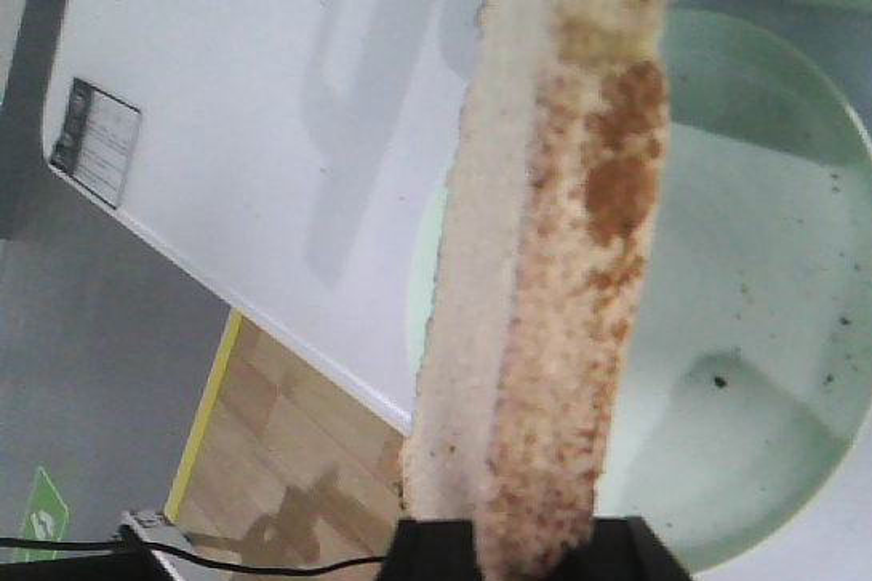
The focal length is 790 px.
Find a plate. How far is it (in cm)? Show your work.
Position in the image: (759, 356)
Edge pixels: (725, 559), (799, 54)
Apparent span = sqrt((799 - 725)**2 + (559 - 54)**2) = 510 px
Real span ~ 14.5 cm
Depth = focal length * real span / apparent span = 790 * 14.5 / 510 = 22.5 cm
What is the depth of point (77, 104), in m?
0.610
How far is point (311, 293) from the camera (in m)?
0.393
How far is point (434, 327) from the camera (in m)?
0.157
